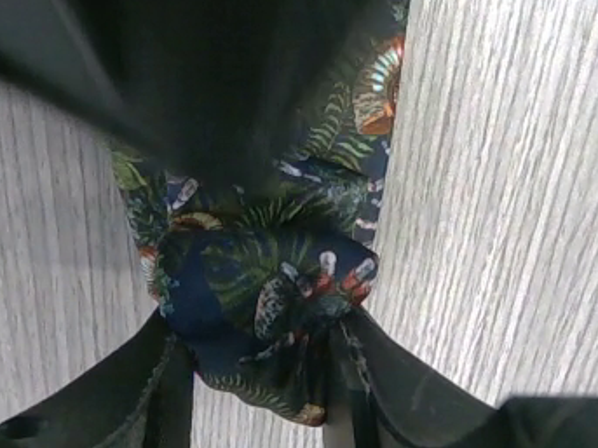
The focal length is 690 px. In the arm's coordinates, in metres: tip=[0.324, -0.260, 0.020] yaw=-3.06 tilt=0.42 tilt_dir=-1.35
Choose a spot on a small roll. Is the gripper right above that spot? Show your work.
Small roll: at (264, 298)
Where the gripper would land: (265, 291)
Error right in the picture ≈ 0.003 m
Error up in the picture ≈ 0.020 m
Picture right, in the arm's axes = (cos(yaw), sin(yaw)) = (cos(-3.06), sin(-3.06)) = (-0.997, -0.082)
Picture up, in the arm's axes = (-sin(yaw), cos(yaw)) = (0.082, -0.997)
Move = error right · picture right + error up · picture up = 0.003 · (-0.997, -0.082) + 0.020 · (0.082, -0.997) = (-0.001, -0.020) m
Target = tip + move = (0.324, -0.260) + (-0.001, -0.020) = (0.323, -0.280) m
Distance to move = √((-0.001)² + (-0.020)²) = 0.02002 m
Lined up (within 0.02 m)? 0.02002 ≥ 0.02, so no
